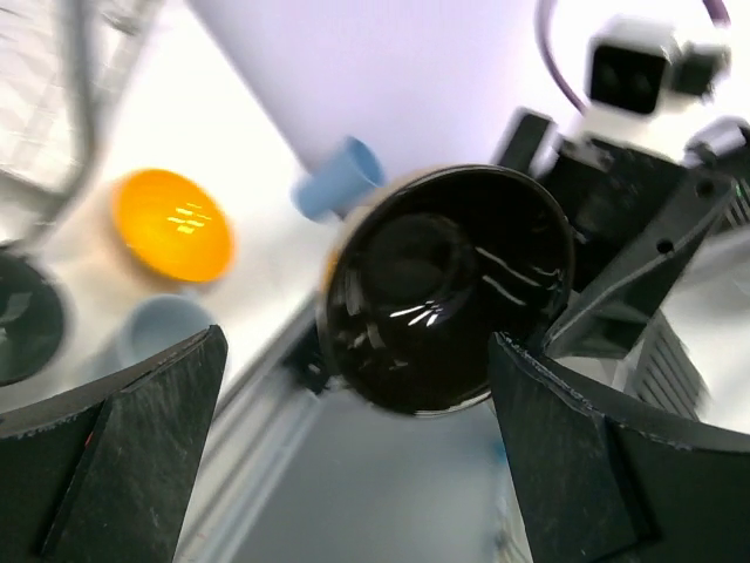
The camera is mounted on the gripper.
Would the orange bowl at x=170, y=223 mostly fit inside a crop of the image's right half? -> no
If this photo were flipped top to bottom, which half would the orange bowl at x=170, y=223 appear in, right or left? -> left
